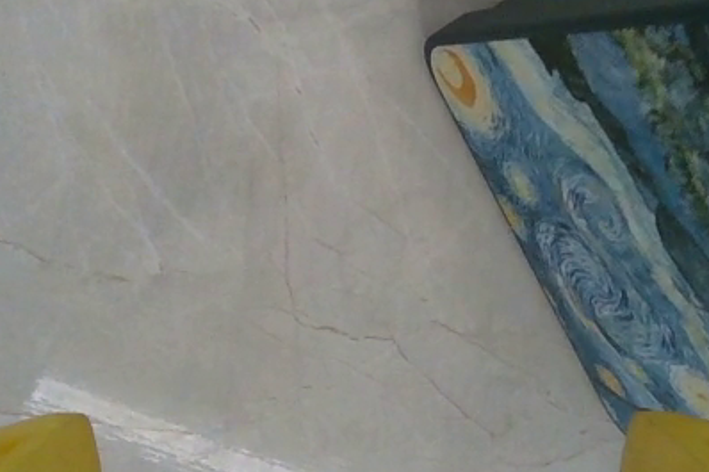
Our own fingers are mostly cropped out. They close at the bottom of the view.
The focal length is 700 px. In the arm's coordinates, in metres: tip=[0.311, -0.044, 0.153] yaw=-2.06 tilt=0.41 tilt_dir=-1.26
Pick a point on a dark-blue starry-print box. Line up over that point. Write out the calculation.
Dark-blue starry-print box: at (695, 113)
Spot straight below the gripper: (233, 230)
Gap right in the image ≈ 0.075 m
Gap up in the image ≈ 0.041 m
Image right, in the arm's axes = (cos(yaw), sin(yaw)) = (cos(-2.06), sin(-2.06)) = (-0.470, -0.883)
Image up, in the arm's axes = (-sin(yaw), cos(yaw)) = (0.883, -0.470)
Move = gap right × image right + gap up × image up = 0.075 × (-0.470, -0.883) + 0.041 × (0.883, -0.470) = (0.001, -0.085) m
Goal = tip + move = (0.311, -0.044) + (0.001, -0.085) = (0.312, -0.129) m
Length of the move = √(0.001² + (-0.085)²) = 0.085 m
Already lined up (within 0.02 m)? 0.085 ≥ 0.02, so no
